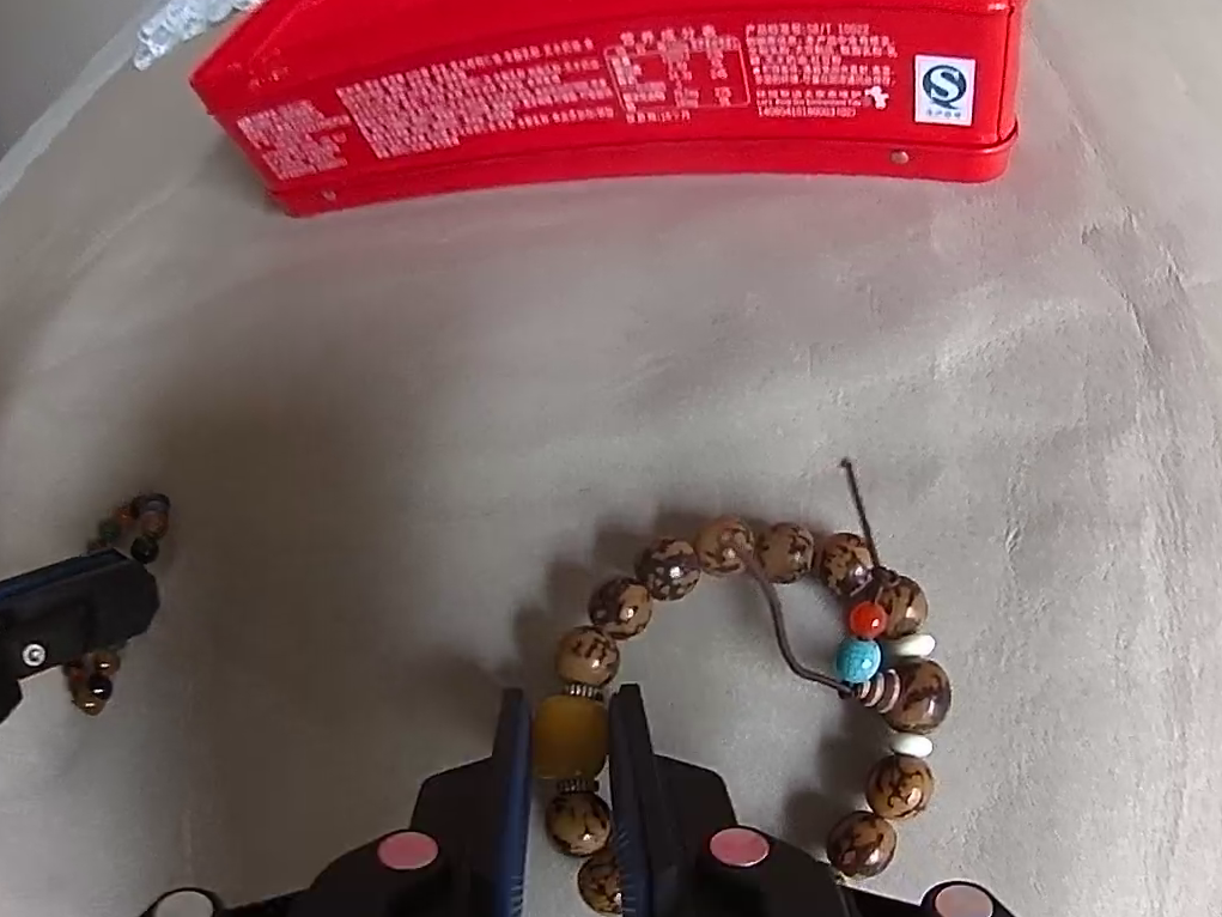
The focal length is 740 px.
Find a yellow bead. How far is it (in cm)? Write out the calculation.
Location: (571, 728)
Edge pixels: (569, 694), (569, 777)
Apparent size = 777 - 694 = 83 px
Real size ~ 1.4 cm
Distance = focal length * real size / apparent size = 740 * 1.4 / 83 = 12.5 cm
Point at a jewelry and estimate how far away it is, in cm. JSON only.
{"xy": [891, 674], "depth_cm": 11.6}
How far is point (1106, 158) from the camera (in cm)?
14.9
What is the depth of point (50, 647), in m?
0.131
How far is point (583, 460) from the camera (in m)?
0.157
